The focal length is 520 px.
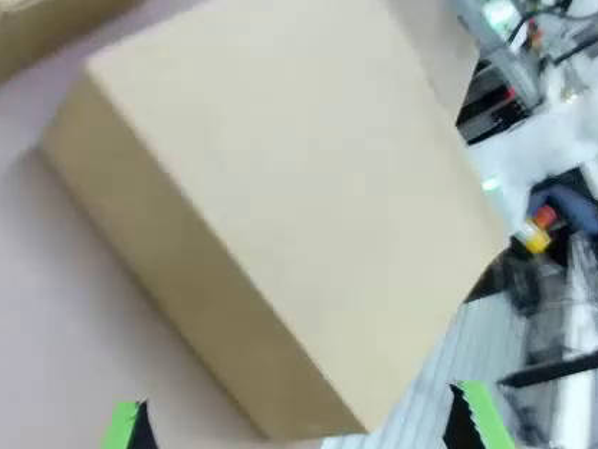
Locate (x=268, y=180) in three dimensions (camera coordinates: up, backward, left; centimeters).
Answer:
(2.2, -26.2, 1.5)

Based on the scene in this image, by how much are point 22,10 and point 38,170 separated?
3.82 inches

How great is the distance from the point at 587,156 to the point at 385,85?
0.634m

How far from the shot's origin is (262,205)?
258 millimetres

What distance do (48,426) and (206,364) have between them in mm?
109

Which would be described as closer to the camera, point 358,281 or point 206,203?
point 206,203

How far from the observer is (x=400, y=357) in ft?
0.945

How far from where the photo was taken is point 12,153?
272mm

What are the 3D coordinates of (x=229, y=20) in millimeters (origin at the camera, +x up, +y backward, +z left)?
(110, -266, 36)

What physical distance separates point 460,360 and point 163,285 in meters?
0.635

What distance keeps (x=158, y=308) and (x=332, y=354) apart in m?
0.112

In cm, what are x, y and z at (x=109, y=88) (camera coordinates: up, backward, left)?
(6.5, -22.8, 8.7)

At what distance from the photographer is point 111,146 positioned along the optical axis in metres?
0.246

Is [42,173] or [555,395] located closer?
[42,173]

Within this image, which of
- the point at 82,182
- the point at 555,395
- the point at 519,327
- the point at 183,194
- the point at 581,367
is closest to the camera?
the point at 183,194

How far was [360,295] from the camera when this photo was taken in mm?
279

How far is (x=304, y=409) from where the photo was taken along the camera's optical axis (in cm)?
28.1

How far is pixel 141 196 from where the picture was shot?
25.5cm

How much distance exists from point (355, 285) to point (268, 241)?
0.188 ft

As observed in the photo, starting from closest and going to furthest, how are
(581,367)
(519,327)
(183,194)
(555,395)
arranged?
(183,194), (581,367), (555,395), (519,327)

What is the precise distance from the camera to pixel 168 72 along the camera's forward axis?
0.244m

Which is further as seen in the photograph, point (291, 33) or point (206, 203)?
point (291, 33)

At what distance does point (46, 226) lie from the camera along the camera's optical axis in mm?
272
